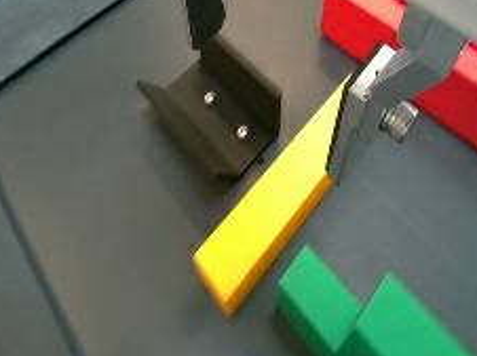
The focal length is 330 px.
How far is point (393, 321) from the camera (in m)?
0.166
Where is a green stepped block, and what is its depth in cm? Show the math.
Location: (313, 300)
Opposite edges: (298, 330), (348, 291)
Size in the image = √((348 - 298)² + (330 - 291)²) = 63 px
True size ≈ 4.5 cm
Distance from the camera = focal length × true size / size in the image = 330 × 4.5 / 63 = 23.6 cm
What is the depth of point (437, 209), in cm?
29.9
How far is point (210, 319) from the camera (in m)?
0.266
